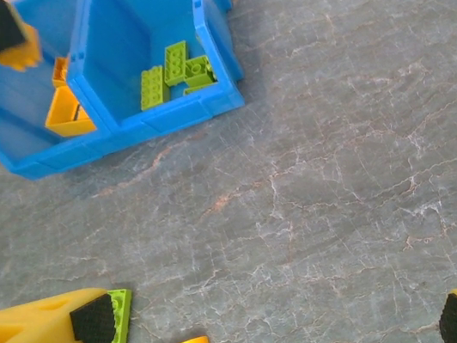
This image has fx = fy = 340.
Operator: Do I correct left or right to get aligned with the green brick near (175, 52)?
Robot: left
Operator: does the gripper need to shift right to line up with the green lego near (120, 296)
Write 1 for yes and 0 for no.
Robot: 0
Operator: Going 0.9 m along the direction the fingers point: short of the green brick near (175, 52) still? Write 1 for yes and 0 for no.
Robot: 0
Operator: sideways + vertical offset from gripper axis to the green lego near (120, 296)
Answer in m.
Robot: left: 0.162 m, then down: 0.191 m
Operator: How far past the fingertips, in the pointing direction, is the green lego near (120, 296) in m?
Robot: around 0.190 m
